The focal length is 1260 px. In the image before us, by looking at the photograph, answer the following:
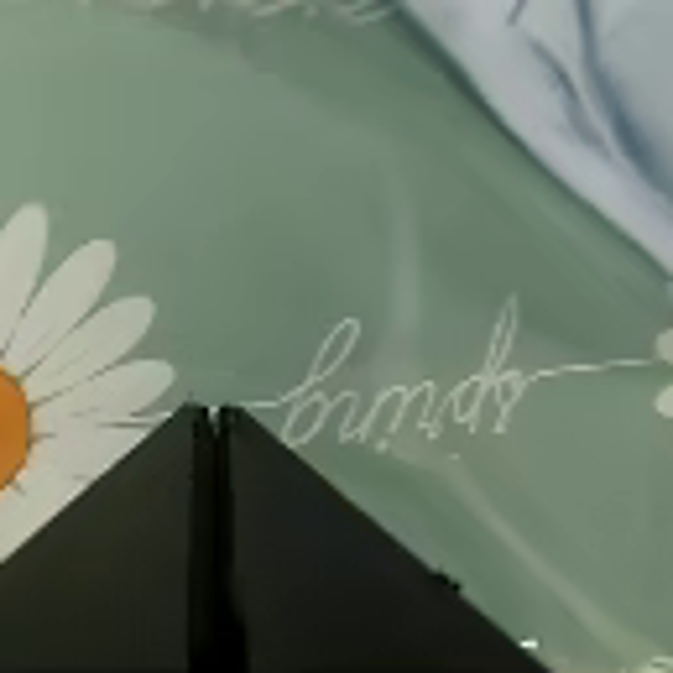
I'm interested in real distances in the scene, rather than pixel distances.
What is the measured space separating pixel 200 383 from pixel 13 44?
101mm

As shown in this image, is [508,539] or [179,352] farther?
[508,539]

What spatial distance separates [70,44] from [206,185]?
5.2 cm

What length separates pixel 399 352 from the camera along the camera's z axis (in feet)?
1.225

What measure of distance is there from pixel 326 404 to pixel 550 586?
0.370 feet

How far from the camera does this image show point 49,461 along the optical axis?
0.311m

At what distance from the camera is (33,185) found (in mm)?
302

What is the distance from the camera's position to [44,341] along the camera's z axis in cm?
30.7

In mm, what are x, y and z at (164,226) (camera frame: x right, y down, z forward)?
(-45, -29, 324)

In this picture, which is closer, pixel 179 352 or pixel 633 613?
pixel 179 352

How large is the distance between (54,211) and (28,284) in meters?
0.019

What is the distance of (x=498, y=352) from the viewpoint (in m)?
0.397

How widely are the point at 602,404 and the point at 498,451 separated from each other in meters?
0.047

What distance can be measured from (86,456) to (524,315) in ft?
0.505

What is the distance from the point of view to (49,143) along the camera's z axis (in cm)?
30.4

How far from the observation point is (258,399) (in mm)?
346

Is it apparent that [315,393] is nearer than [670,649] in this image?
Yes

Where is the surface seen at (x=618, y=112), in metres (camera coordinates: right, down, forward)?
(0.093, -0.074, 0.419)

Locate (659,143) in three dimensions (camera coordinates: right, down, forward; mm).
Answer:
(109, -66, 432)

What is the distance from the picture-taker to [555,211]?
0.406 meters

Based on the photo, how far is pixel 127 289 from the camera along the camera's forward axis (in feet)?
1.048
